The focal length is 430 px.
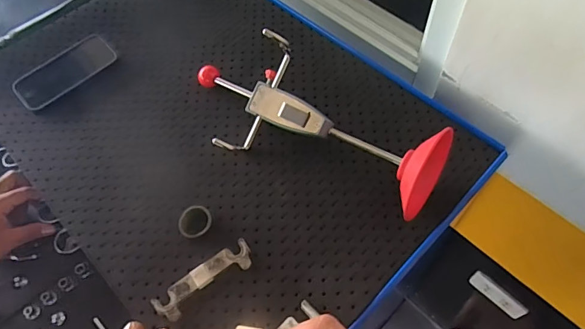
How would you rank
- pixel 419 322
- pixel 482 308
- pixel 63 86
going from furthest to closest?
1. pixel 419 322
2. pixel 482 308
3. pixel 63 86

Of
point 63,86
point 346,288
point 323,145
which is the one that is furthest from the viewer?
point 63,86

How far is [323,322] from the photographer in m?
0.23

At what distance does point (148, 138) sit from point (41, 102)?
18.2cm

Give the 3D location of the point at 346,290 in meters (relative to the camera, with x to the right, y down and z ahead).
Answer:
(0.060, 0.141, 0.483)

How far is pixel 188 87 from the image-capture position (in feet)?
2.13

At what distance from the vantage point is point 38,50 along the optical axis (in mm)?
686

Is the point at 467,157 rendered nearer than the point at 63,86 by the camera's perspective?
Yes

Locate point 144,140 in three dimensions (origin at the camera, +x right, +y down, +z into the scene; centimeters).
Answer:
(-20.6, -3.3, 60.6)

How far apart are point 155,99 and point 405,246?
0.41 m

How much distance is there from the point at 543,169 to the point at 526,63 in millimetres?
172

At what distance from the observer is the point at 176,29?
27.80 inches

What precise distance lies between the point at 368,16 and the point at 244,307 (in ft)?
1.79

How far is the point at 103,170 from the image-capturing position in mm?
589

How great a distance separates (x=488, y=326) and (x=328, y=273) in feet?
2.90

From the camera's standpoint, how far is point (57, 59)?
0.68 meters

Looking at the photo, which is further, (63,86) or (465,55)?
(63,86)

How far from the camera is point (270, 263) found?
50.7 centimetres

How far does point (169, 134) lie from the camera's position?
0.61 meters

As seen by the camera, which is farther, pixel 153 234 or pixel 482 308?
pixel 482 308

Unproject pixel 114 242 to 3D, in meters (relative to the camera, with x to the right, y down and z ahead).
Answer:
(-0.217, 0.095, 0.534)

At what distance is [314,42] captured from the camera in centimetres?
68.6

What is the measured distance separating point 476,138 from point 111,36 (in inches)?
22.74
